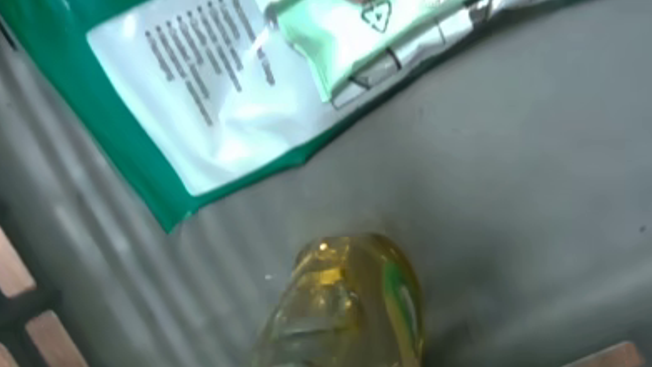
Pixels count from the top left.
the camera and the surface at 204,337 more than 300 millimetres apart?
No
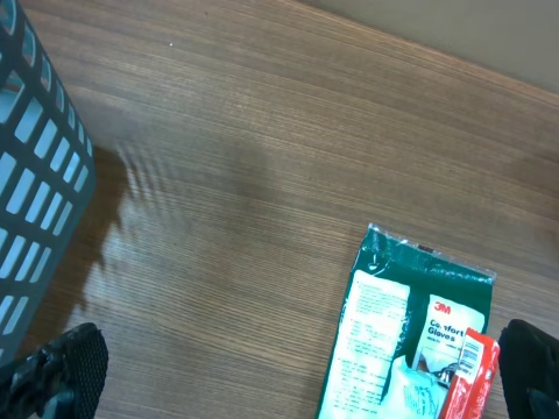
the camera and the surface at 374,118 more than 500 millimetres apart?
No
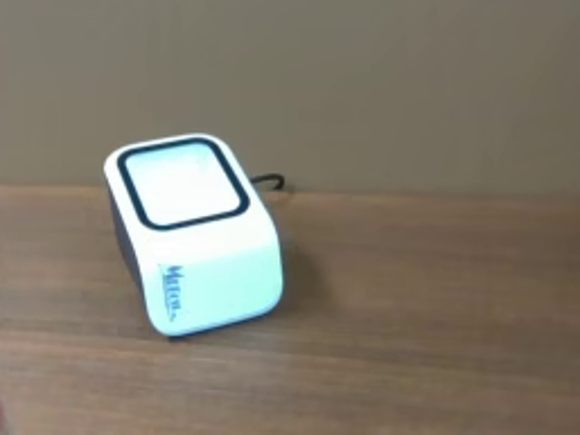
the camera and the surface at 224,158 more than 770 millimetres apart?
No
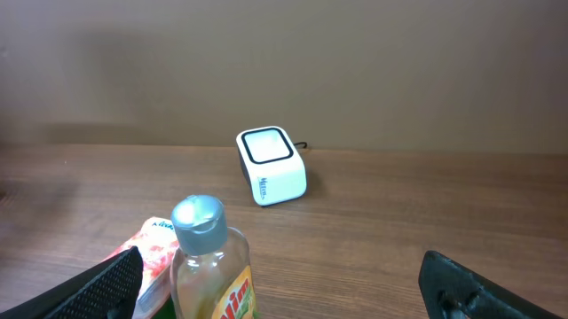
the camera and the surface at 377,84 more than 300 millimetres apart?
Yes
